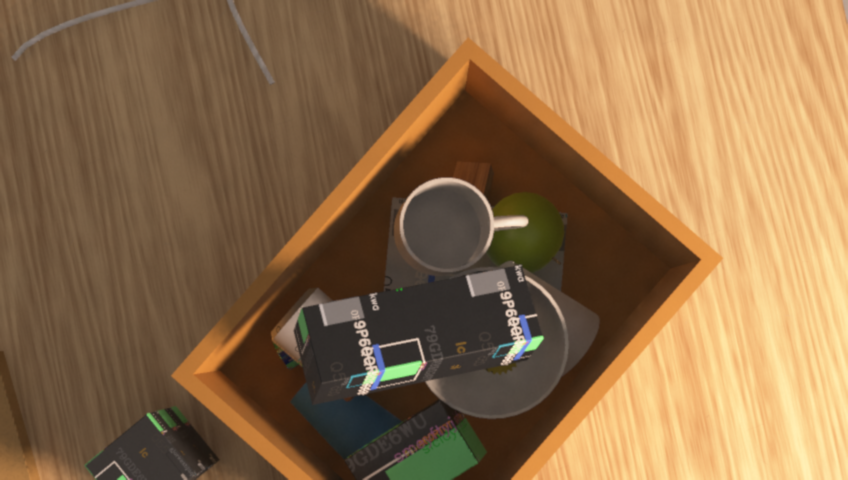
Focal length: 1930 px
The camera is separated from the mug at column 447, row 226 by 184 centimeters.
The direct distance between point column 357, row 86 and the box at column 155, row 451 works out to 44 centimeters.
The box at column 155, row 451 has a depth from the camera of 172 centimeters.
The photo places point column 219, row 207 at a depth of 193 centimeters.
